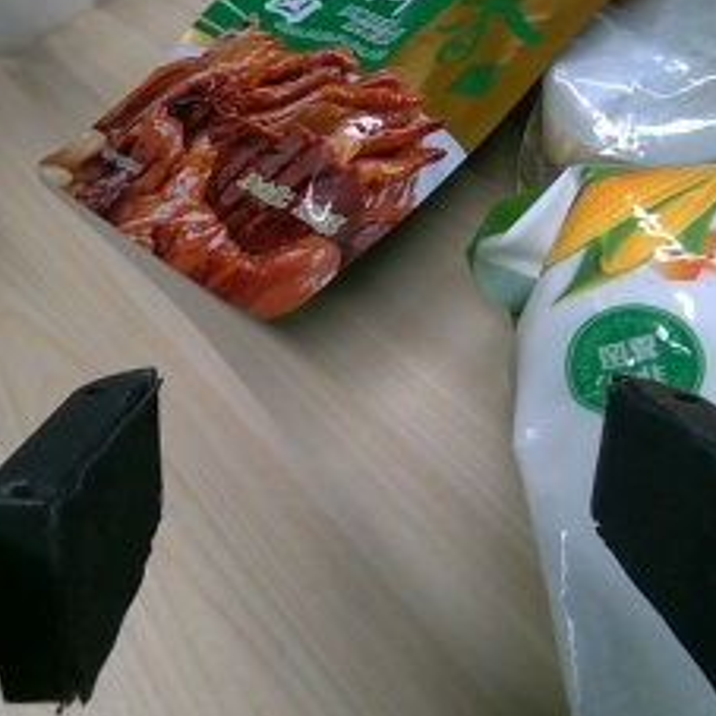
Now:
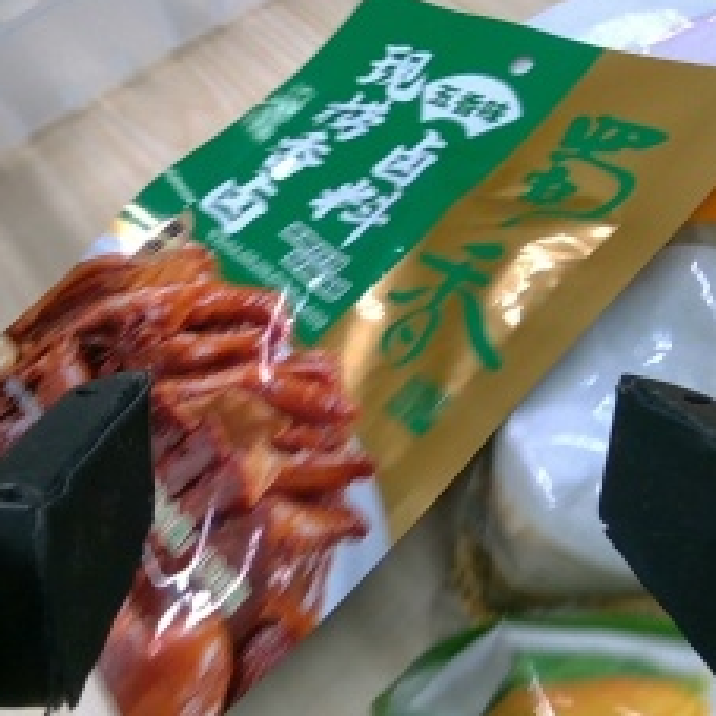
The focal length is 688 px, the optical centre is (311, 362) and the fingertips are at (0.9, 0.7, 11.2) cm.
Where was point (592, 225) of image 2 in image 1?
out of view
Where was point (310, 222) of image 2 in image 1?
[363, 4]
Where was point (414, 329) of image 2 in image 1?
[464, 42]
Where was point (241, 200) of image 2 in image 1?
[300, 1]
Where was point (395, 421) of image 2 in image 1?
[458, 93]
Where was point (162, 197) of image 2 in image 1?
[221, 14]
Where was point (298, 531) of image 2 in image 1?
[384, 173]
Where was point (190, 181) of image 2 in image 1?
[241, 4]
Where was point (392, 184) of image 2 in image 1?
out of view
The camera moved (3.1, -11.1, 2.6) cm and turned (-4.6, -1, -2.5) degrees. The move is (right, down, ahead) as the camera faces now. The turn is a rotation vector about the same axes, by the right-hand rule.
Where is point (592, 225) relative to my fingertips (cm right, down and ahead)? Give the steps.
Match in image 1: out of view, so can't triangulate
Depth by eye ≈ 18.3 cm
Right of the camera = (x - centre x) · depth / focal length = (592 - 311) · 18.3 / 688 = 7.5 cm
Down from the camera = (y - centre y) · depth / focal length = (225 - 362) · 18.3 / 688 = -3.6 cm
From the fingertips = (right, down, depth) - fingertips = (7.5, -3.6, 18.3) - (0.9, 0.7, 11.2) = (6.6, -4.3, 7.1) cm
Between the fingers? no
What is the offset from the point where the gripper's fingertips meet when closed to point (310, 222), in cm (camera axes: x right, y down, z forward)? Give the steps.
Match in image 1: (363, 4)
Lens distortion: small
Corrected for the turn = (363, 4) rotated by (4.6, 1, 2.5) degrees = (395, -67)
Parallax in y = -67 - 222 = -289 px
Pixels from centre = -67 - 362 = -429 px
Depth = (focal length · move down - pixels from centre · move ahead) / parallax = (688 · (-11.1) - (-429) · 2.6) / (-289) = (-7636.8 - (-1115.4)) / (-289) = -6521.4 / (-289) = 22.6 cm
Right of the camera = (x - centre x) · depth / focal length = (310 - 311) · 22.6 / 688 = 0.0 cm
Down from the camera = (y - centre y) · depth / focal length = (222 - 362) · 22.6 / 688 = -4.6 cm
From the fingertips = (right, down, depth) - fingertips = (0.0, -4.6, 22.6) - (0.9, 0.7, 11.2) = (-0.9, -5.3, 11.4) cm
Between the fingers? no
